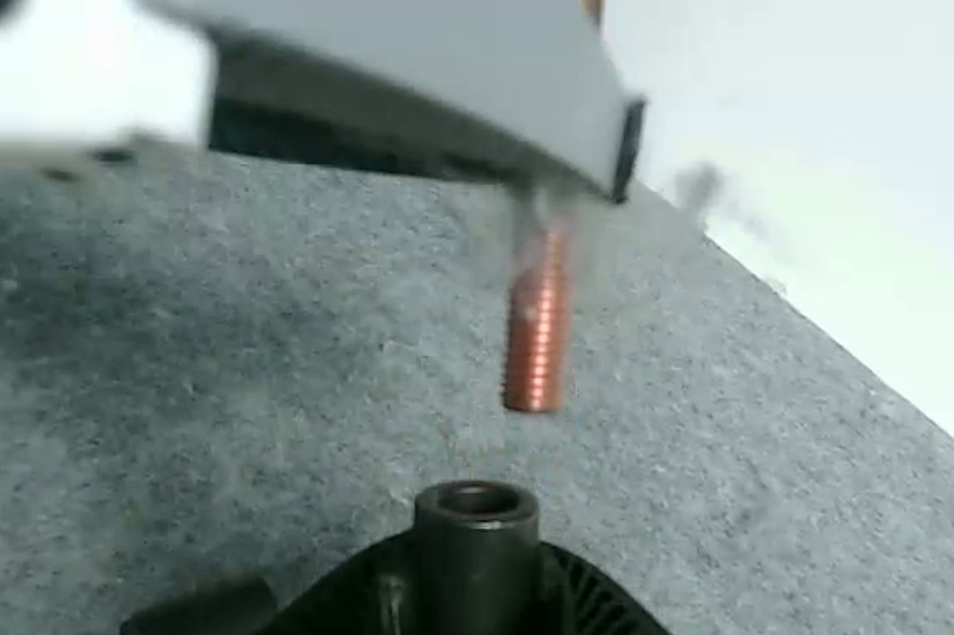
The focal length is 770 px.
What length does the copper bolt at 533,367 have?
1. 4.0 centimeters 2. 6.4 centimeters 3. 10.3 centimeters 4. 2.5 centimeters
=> 4
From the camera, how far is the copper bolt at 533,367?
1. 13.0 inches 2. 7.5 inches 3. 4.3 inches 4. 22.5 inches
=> 3
